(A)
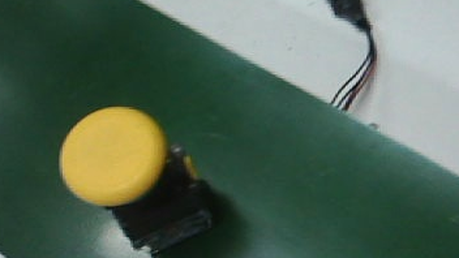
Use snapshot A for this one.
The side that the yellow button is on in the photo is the left.
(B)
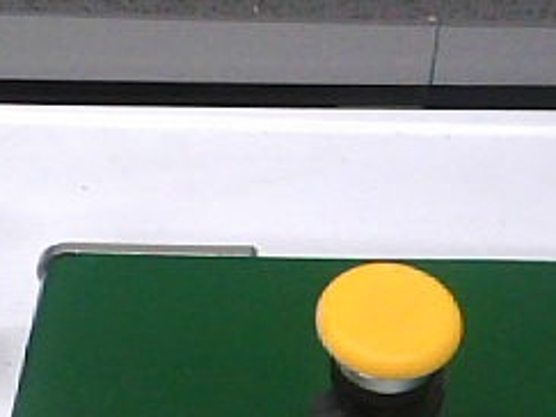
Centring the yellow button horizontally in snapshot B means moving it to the left.
